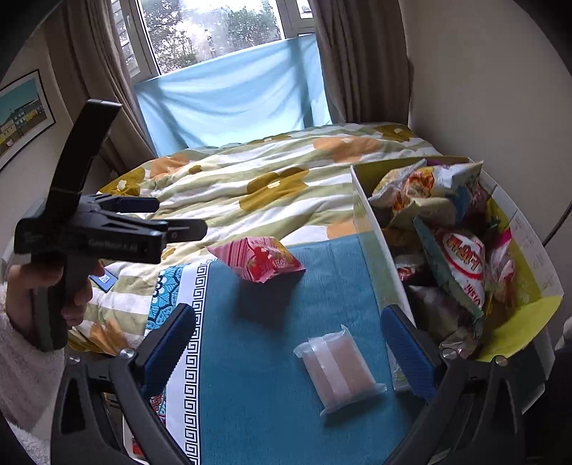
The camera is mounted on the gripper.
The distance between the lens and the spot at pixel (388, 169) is 309 mm.
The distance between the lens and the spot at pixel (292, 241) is 607 mm.
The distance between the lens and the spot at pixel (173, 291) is 373 mm.
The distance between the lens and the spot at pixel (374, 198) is 264 mm.
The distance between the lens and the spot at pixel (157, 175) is 1013 mm.
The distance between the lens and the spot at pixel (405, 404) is 187 mm.
